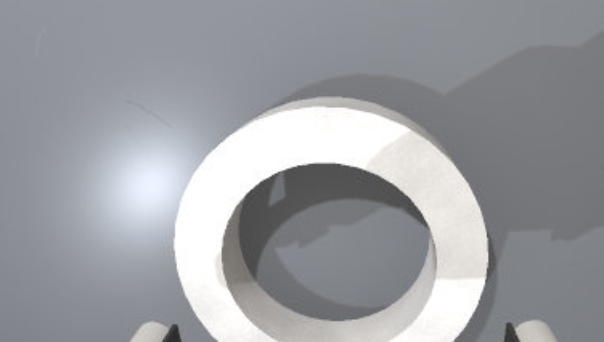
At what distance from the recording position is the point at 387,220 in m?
0.183

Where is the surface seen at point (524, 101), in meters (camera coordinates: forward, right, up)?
(0.163, 0.081, 0.026)

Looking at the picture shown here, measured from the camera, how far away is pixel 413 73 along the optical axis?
16.6 cm

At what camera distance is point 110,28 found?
177mm

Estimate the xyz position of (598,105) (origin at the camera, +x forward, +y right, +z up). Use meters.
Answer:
(0.159, 0.112, 0.025)

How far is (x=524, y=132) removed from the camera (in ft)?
0.545

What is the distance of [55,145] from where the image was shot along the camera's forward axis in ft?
0.640

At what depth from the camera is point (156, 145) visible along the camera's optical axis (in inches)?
7.40

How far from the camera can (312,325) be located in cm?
19.5

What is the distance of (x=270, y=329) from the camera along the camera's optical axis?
18.1 cm

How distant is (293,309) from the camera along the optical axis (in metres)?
0.200

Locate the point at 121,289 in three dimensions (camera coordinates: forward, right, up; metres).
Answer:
(0.210, -0.085, -0.054)
